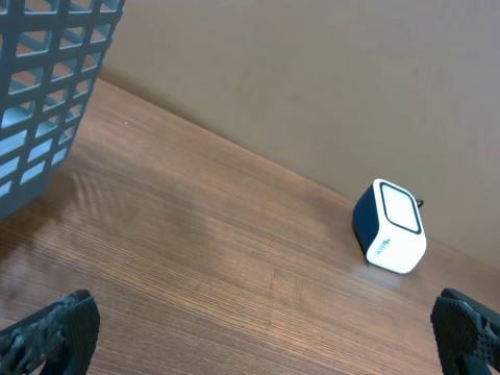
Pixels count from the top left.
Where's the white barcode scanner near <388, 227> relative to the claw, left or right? right
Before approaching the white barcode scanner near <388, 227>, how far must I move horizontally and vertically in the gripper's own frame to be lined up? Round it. 17cm right, 19cm down
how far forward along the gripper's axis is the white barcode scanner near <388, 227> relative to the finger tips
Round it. about 34cm
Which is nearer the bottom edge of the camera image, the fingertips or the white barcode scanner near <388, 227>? the fingertips
